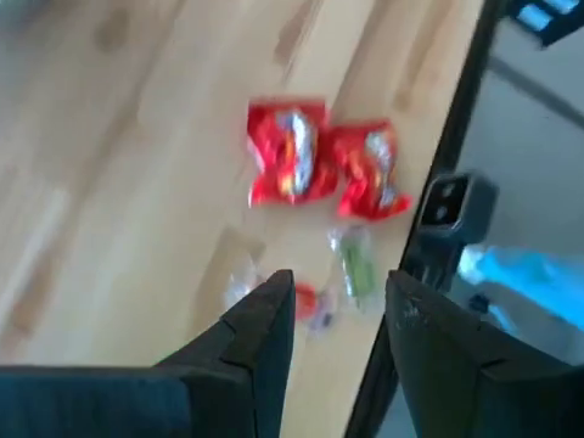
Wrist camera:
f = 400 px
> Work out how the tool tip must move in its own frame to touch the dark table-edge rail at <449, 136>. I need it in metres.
0.108 meters to the right, 0.010 meters up, 0.239 meters forward
